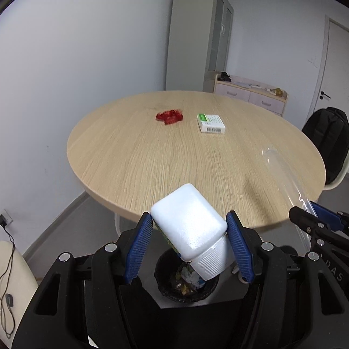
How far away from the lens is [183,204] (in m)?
0.116

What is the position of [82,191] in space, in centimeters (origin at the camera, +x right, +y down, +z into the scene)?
(-71.1, 12.5, 113.3)

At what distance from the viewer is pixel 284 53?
1.262m

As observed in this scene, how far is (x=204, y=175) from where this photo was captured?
0.276 metres

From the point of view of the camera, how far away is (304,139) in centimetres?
44.9

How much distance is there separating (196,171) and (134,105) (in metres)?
0.445

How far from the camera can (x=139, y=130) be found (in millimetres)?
404

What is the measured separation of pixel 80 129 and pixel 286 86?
219.6cm

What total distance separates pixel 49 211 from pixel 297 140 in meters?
1.390

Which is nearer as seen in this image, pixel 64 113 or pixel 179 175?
pixel 179 175

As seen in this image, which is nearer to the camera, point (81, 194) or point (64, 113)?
point (64, 113)

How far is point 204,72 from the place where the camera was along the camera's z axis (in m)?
1.215

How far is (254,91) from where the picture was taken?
1.401 meters

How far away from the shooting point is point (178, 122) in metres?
0.457

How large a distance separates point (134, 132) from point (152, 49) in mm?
1214

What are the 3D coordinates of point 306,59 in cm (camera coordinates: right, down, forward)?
(156.2, -143.7, 113.1)

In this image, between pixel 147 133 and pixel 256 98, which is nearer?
pixel 147 133
